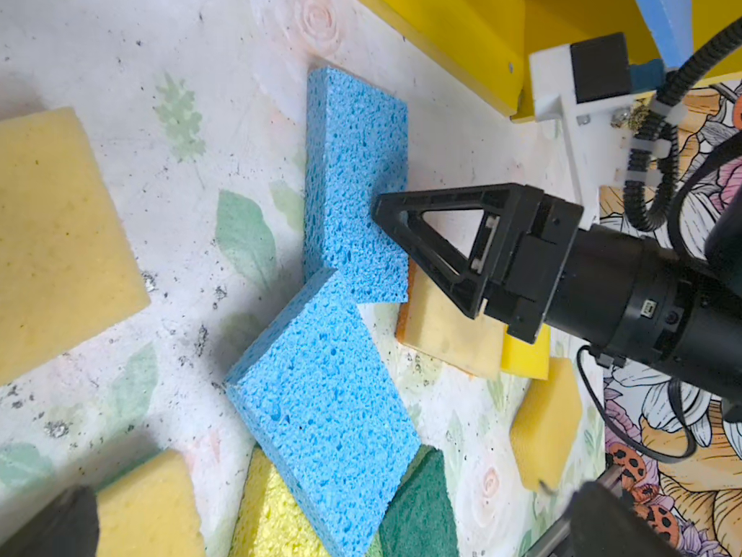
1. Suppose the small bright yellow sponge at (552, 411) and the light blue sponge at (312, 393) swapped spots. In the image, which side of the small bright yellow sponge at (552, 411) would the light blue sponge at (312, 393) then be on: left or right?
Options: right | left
right
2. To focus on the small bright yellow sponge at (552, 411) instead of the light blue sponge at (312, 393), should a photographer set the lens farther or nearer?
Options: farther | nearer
farther
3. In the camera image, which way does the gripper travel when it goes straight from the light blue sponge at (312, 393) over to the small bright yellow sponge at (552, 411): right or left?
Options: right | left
right
